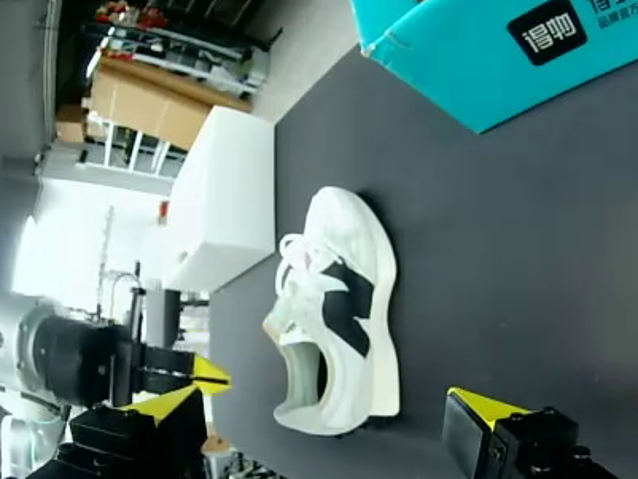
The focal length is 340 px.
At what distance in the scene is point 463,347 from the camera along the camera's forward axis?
27.9 cm

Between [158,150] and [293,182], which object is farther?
[158,150]

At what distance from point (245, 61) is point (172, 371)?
367.4cm

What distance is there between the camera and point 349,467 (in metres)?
0.359

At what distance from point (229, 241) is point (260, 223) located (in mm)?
73

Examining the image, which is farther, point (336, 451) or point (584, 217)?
point (336, 451)

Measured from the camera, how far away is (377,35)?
0.770 ft

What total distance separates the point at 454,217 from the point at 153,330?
1.935 m

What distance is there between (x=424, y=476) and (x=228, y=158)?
59.5 centimetres

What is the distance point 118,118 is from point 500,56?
3.991m

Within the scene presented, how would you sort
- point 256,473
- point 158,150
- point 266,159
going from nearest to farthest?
point 266,159 < point 256,473 < point 158,150

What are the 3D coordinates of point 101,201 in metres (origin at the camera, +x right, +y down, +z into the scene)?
(-3.282, -0.659, 4.317)

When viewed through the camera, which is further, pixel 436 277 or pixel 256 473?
pixel 256 473

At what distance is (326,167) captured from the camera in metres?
0.521

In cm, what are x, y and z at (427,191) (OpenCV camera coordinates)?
(11.6, -5.3, 35.0)

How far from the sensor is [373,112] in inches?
17.69

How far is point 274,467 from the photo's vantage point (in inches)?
19.64

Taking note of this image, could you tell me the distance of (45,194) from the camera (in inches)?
149.73

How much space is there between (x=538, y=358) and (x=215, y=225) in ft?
1.635

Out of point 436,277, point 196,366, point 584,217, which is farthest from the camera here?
point 436,277

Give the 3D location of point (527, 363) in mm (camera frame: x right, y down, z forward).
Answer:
(171, 98, 224)

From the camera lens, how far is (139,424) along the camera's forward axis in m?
0.066

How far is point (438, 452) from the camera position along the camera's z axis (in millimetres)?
267
